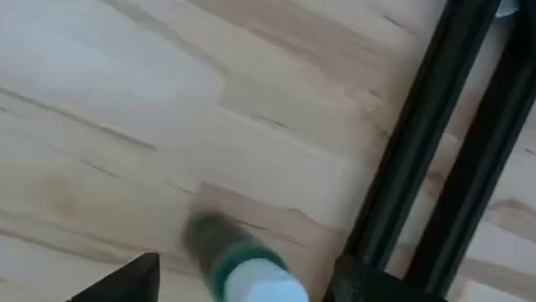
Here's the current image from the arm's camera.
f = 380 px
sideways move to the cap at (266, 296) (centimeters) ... right 0.8
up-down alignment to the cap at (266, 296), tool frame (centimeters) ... down 2.3
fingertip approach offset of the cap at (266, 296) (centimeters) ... 2.1
